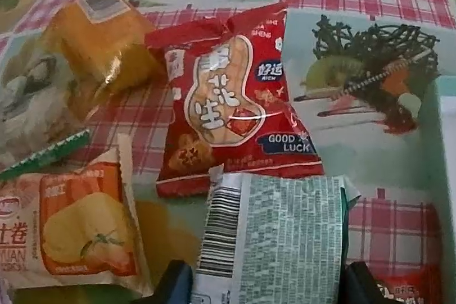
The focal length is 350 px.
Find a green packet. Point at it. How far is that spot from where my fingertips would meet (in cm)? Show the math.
Where the fingertips would meet: at (267, 272), depth ~ 12.9 cm
Green packet: at (275, 243), depth ~ 11.6 cm
Forward = object depth - fingertip depth = 11.6 - 12.9 = -1.3 cm
Right of the fingertips ~ 0.3 cm
Down from the fingertips ~ -1.4 cm
Total distance = sqrt(forward**2 + right**2 + down**2) = sqrt((-1.3)**2 + 0.3**2 + (-1.4)**2) = 1.9 cm
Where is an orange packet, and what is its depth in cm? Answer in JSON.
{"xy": [53, 228], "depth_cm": 12.1}
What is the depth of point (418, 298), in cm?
12.5
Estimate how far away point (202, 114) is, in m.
0.132
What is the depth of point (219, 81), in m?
0.134
